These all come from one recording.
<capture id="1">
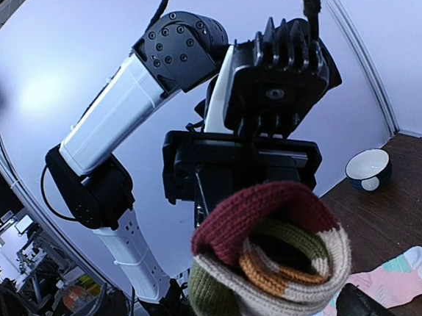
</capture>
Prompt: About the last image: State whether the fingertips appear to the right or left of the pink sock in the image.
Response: Left.

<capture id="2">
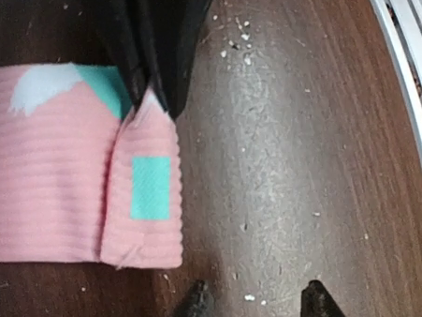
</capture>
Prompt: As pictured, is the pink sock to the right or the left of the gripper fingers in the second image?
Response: Left.

